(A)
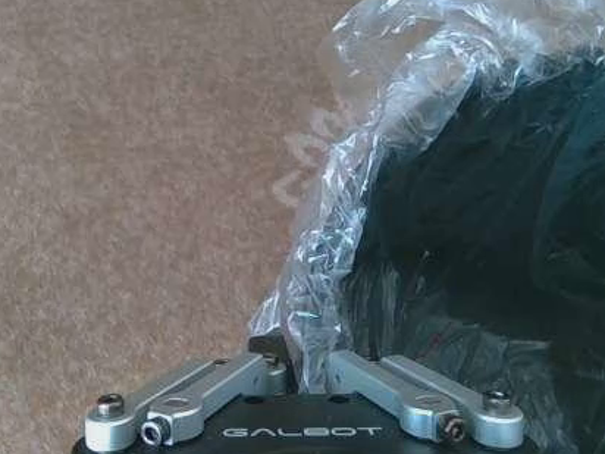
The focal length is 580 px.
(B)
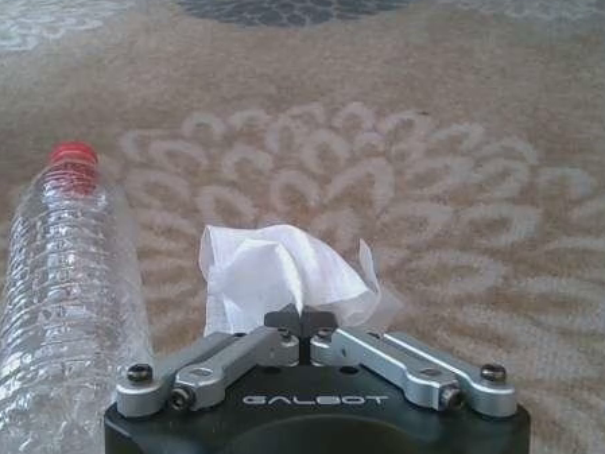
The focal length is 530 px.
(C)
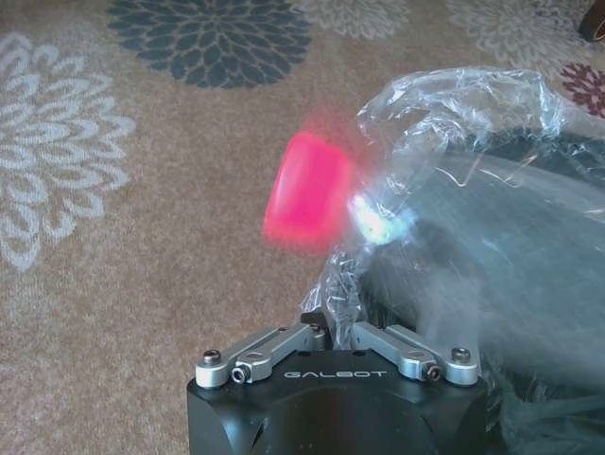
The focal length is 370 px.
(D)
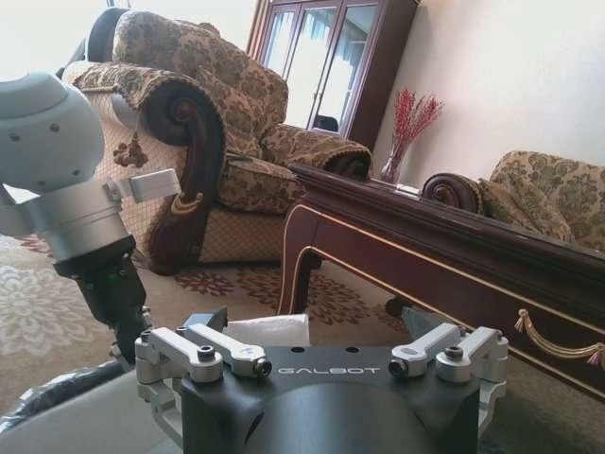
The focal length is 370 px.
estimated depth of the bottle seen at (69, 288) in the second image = 216mm
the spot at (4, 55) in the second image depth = 599mm
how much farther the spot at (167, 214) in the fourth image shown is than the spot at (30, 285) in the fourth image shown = 252mm
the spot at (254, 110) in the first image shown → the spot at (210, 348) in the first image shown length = 245mm
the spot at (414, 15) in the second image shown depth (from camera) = 653mm
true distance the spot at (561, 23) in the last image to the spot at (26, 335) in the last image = 3250mm
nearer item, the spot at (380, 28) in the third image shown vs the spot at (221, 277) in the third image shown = The spot at (221, 277) in the third image shown
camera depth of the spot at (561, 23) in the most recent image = 2421mm
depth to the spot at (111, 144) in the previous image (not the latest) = 537mm
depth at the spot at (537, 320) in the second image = 266mm
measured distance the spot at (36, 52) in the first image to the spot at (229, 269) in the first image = 283mm
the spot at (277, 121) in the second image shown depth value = 439mm
